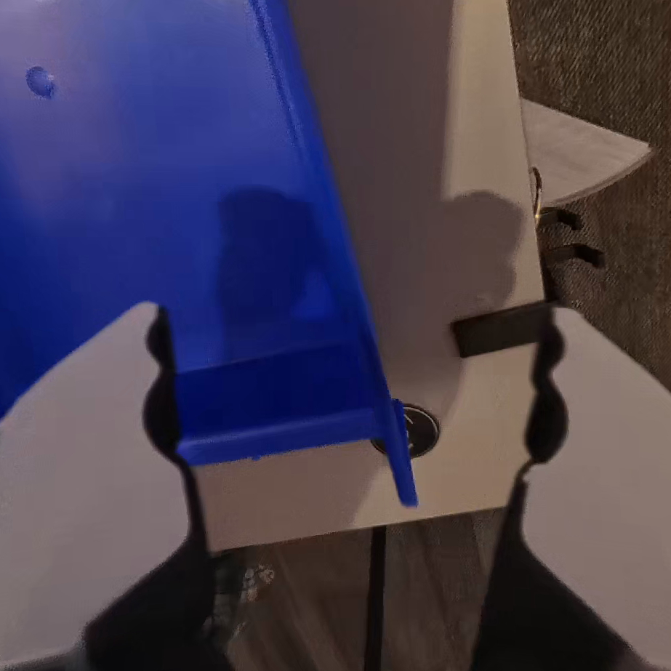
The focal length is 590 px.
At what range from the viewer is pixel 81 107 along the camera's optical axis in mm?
220

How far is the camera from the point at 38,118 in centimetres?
22.3

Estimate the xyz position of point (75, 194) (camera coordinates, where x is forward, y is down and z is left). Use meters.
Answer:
(0.237, -0.056, 0.102)

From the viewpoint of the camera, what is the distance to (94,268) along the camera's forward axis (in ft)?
0.834

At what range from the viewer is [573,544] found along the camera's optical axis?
70 millimetres

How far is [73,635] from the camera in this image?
0.202ft

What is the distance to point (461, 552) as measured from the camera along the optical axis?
1.416 m

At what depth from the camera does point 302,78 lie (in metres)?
0.121

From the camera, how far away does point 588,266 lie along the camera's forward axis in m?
1.016

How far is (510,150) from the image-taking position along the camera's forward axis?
0.711 ft
